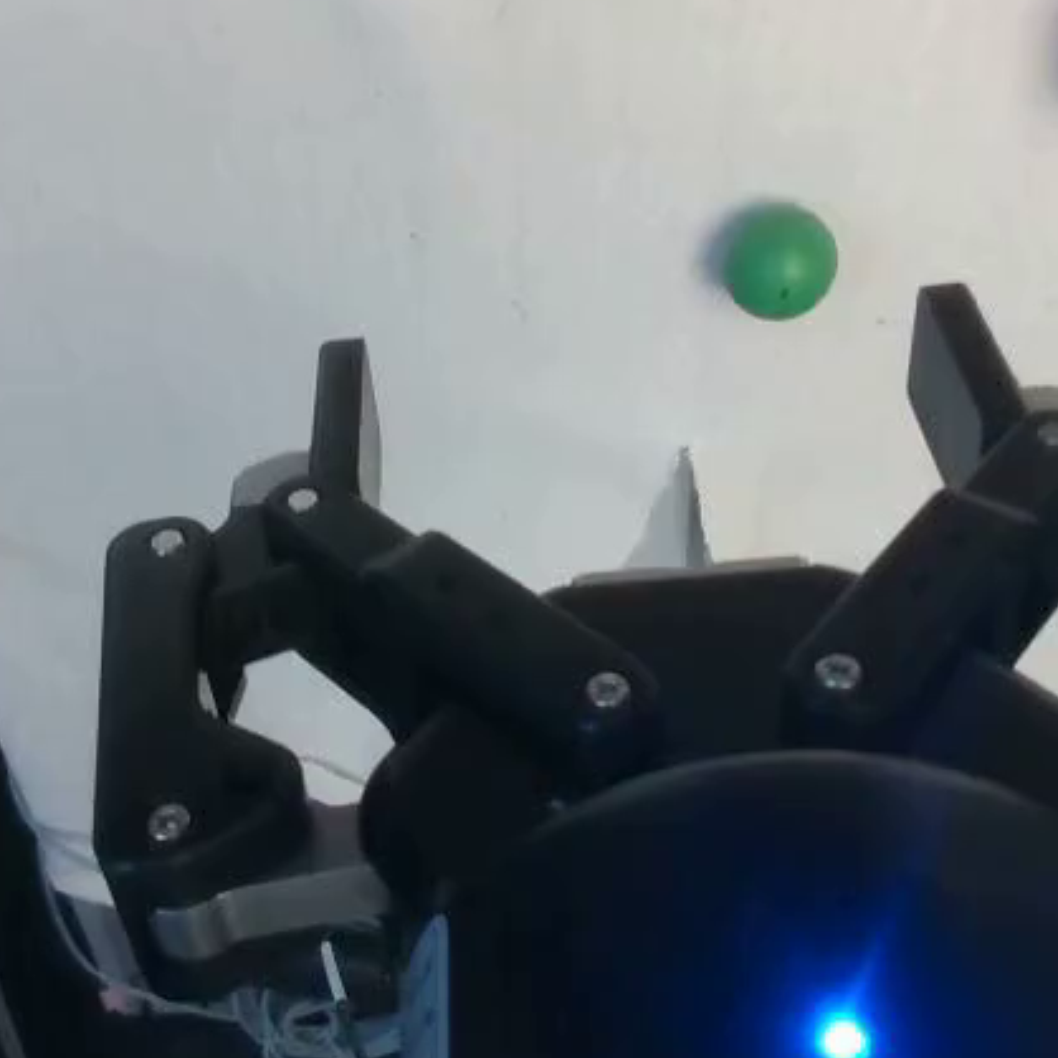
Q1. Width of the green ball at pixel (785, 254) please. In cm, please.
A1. 4.2

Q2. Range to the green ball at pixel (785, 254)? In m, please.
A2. 0.582

